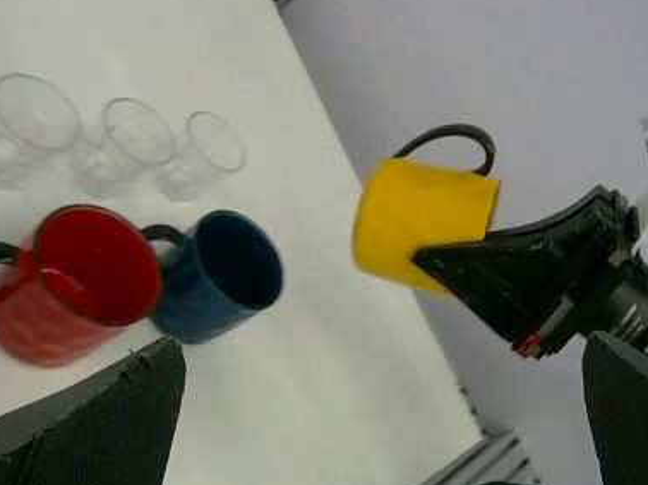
Farther one, the point at <295, 38> or the point at <246, 103>? Answer: the point at <295, 38>
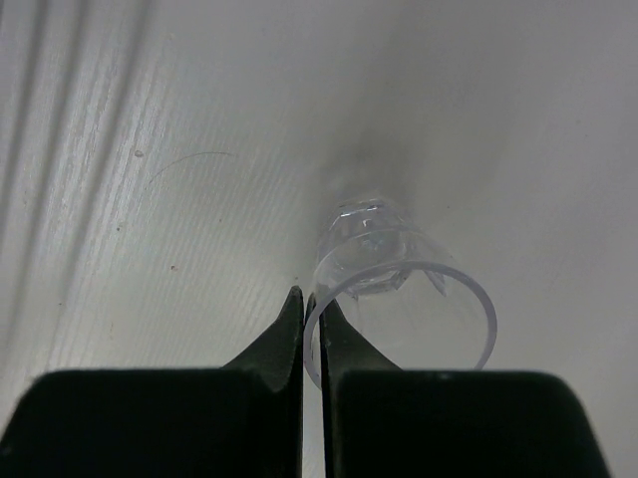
Farther one, the point at <557, 361> or the point at <96, 223>? Answer: the point at <557, 361>
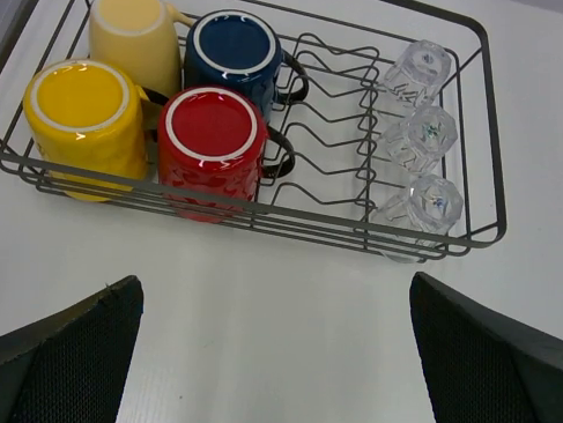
Farther one, the point at <312, 30> or the point at <95, 43>? Answer: the point at <312, 30>
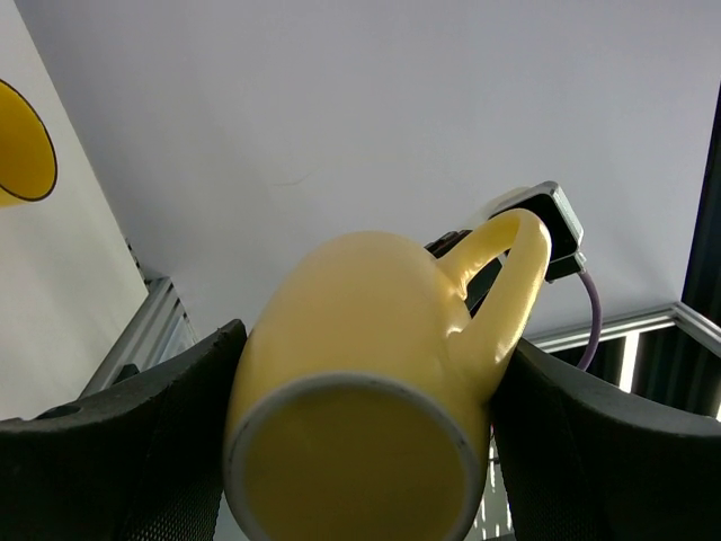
Farther one, the point at <623, 221> or the point at <523, 287>? Answer: the point at <623, 221>
